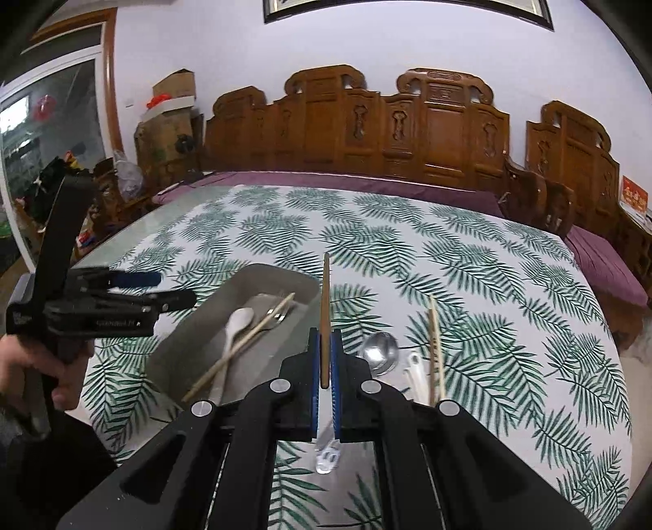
Estimate how far from the lens the brown chopstick at x=325, y=310 is. Use a full sentence.
The z-distance from the camera to the brown chopstick at x=325, y=310 is 13.9 centimetres.
Relative to the camera, is the point at x=286, y=456 farther off than the point at x=530, y=264? Write 1 for yes and 0 for no.
0
Please compute the straight-line distance between the point at x=299, y=433 and the point at x=230, y=231. Use a full sentence.
The 3D distance between the point at x=299, y=433 and the point at x=230, y=231 comes to 54.4 centimetres.
